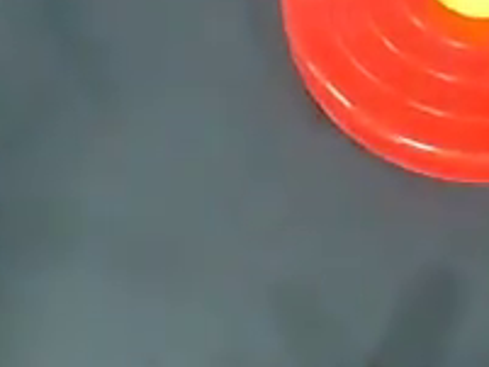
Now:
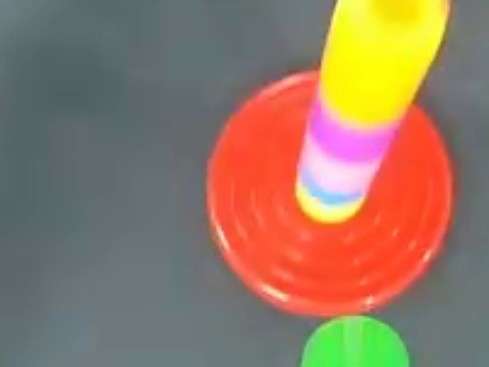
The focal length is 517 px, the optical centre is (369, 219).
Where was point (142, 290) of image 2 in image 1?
[191, 184]
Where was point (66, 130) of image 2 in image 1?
out of view
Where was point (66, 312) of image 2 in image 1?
[85, 238]
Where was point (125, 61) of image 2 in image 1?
out of view
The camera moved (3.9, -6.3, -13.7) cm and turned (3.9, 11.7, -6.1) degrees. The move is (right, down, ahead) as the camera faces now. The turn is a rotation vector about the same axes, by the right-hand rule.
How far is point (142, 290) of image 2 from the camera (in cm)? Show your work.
In image 1: (191, 184)
Lens distortion: too large to triangulate
Depth: about 34.3 cm
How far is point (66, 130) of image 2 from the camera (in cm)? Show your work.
In image 1: out of view, so can't triangulate
Depth: about 34.8 cm
